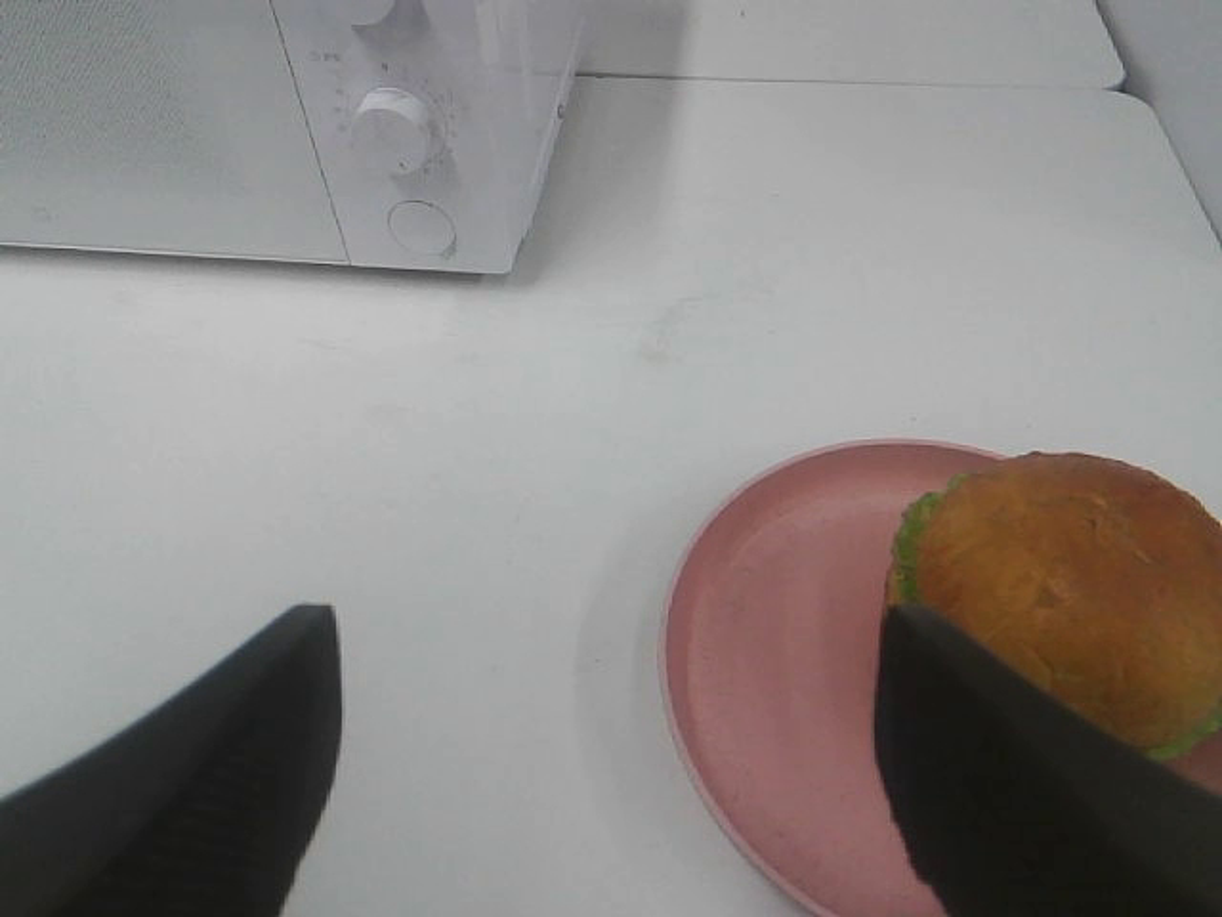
Prompt: Which direction, left or right from the camera's perspective, does the round button at (422,228) travel if someone pushes it directly toward the burger?
Response: right

Prompt: If the photo were a map with north at the top, would the round button at (422,228) be south of the burger?
Response: no

Prompt: To pass between the round button at (422,228) and the burger without going around either, which side of the round button at (422,228) should the fingers skim past, right or left?
Response: right

Prompt: A robot reported the burger as the more distant object compared with the round button at (422,228). Was that report accurate?
Response: no

